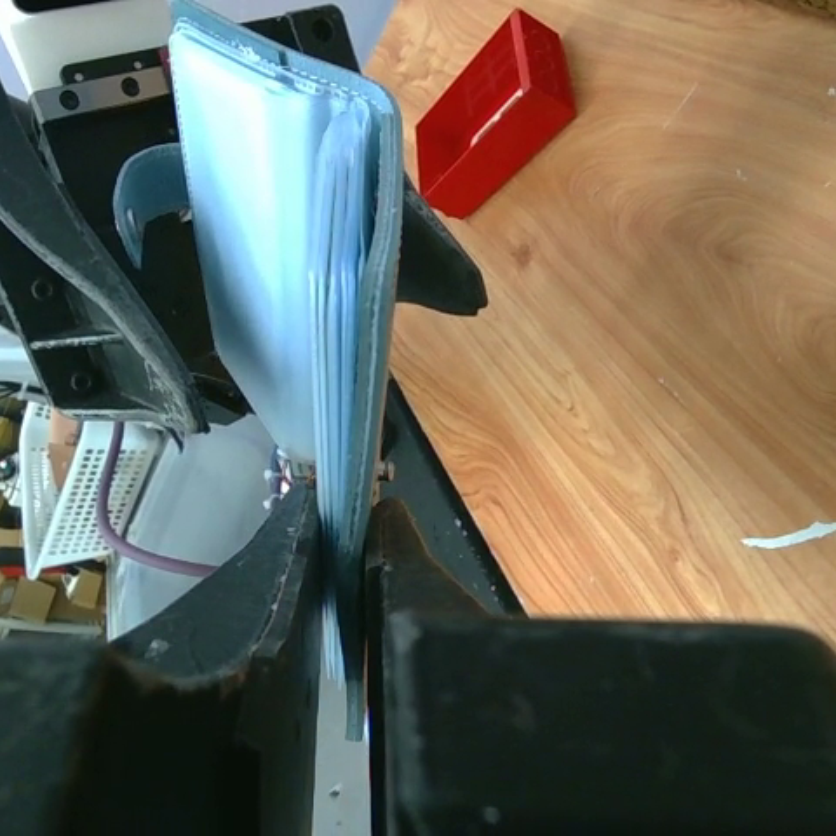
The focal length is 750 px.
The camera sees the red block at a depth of 0.41 m.
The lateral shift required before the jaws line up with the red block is 0.08 m right.
